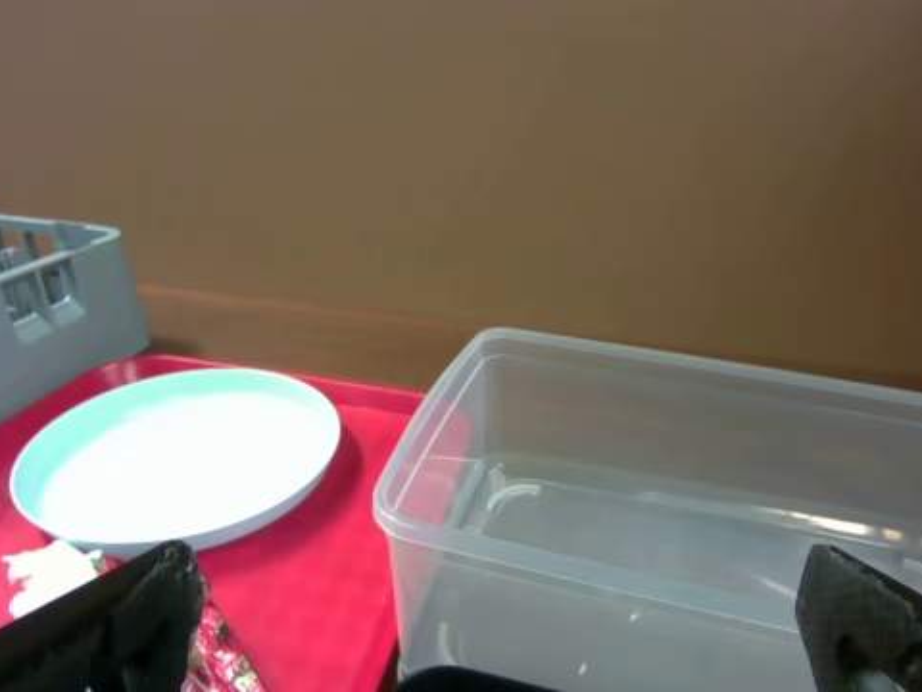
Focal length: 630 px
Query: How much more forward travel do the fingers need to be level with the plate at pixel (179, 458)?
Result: About 25.7 cm, forward only.
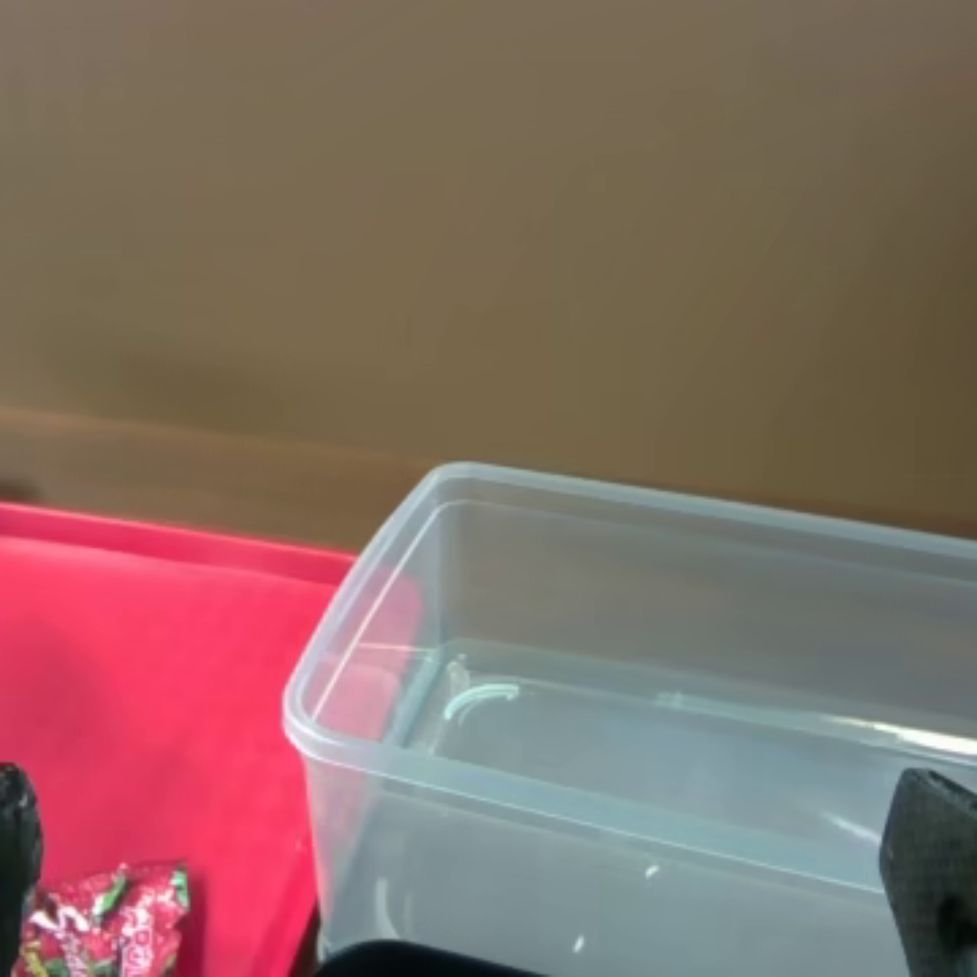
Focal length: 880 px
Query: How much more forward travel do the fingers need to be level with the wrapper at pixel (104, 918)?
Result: About 12.3 cm, forward only.
